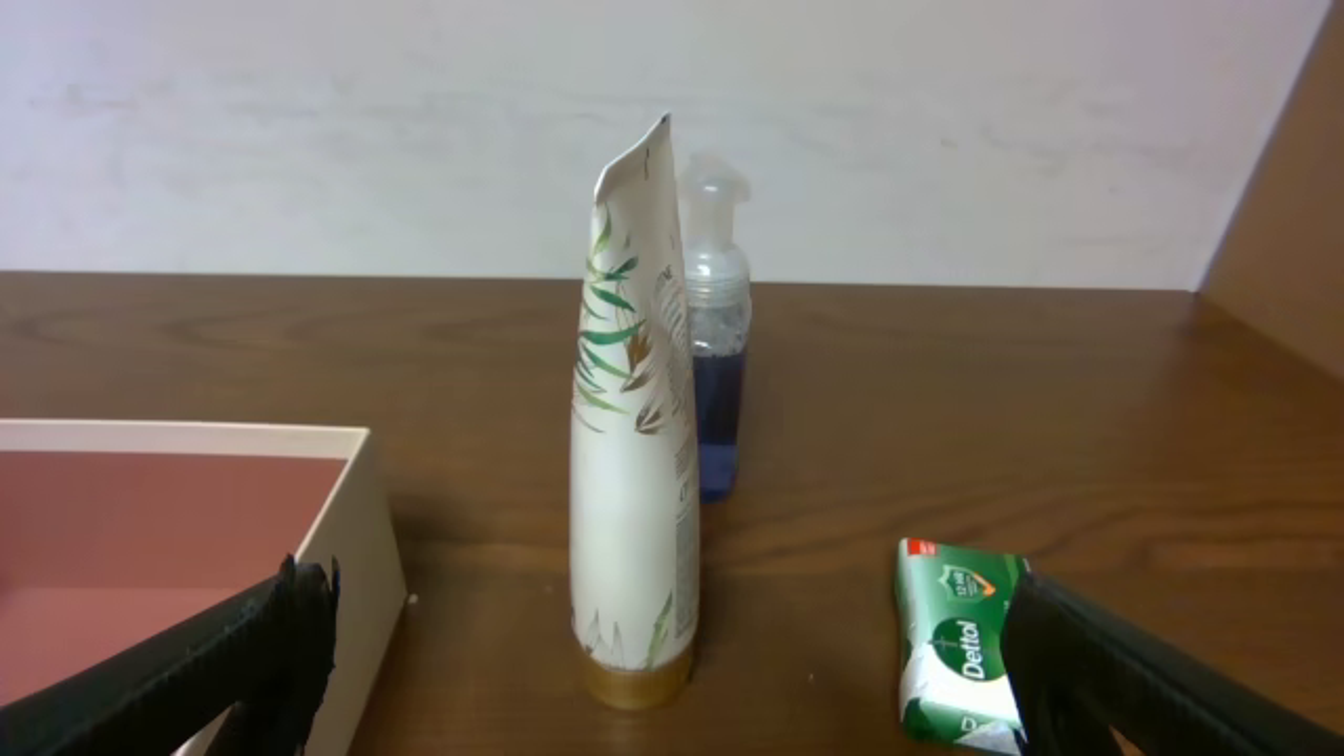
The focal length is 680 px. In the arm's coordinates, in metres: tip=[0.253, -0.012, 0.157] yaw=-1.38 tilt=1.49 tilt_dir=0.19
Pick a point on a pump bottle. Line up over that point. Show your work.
Pump bottle: at (715, 400)
Spot straight below the gripper: below the image
Error right in the image ≈ 0.021 m
Error up in the image ≈ 0.221 m
Image right, in the arm's axes = (cos(yaw), sin(yaw)) = (cos(-1.38), sin(-1.38)) = (0.190, -0.982)
Image up, in the arm's axes = (-sin(yaw), cos(yaw)) = (0.982, 0.190)
Move = error right × image right + error up × image up = 0.021 × (0.190, -0.982) + 0.221 × (0.982, 0.190) = (0.221, 0.021) m
Goal = tip + move = (0.253, -0.012) + (0.221, 0.021) = (0.474, 0.009) m
Distance to move = √(0.221² + 0.021²) = 0.222 m
Already lined up (within 0.02 m)? 0.222 ≥ 0.02, so no
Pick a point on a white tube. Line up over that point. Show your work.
White tube: at (633, 463)
Spot straight below the gripper: below the image
Error right in the image ≈ -0.011 m
Error up in the image ≈ 0.101 m
Image right, in the arm's axes = (cos(yaw), sin(yaw)) = (cos(-1.38), sin(-1.38)) = (0.190, -0.982)
Image up, in the arm's axes = (-sin(yaw), cos(yaw)) = (0.982, 0.190)
Move = error right × image right + error up × image up = -0.011 × (0.190, -0.982) + 0.101 × (0.982, 0.190) = (0.097, 0.030) m
Goal = tip + move = (0.253, -0.012) + (0.097, 0.030) = (0.350, 0.018) m
Distance to move = √(0.097² + 0.030²) = 0.102 m
Already lined up (within 0.02 m)? 0.102 ≥ 0.02, so no
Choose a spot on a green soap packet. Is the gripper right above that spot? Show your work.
Green soap packet: at (964, 670)
Spot straight below the gripper: below the image
Error right in the image ≈ 0.109 m
Error up in the image ≈ 0.101 m
Image right, in the arm's axes = (cos(yaw), sin(yaw)) = (cos(-1.38), sin(-1.38)) = (0.190, -0.982)
Image up, in the arm's axes = (-sin(yaw), cos(yaw)) = (0.982, 0.190)
Move = error right × image right + error up × image up = 0.109 × (0.190, -0.982) + 0.101 × (0.982, 0.190) = (0.120, -0.088) m
Goal = tip + move = (0.253, -0.012) + (0.120, -0.088) = (0.373, -0.100) m
Distance to move = √(0.120² + (-0.088)²) = 0.149 m
Lined up (within 0.02 m)? 0.149 ≥ 0.02, so no
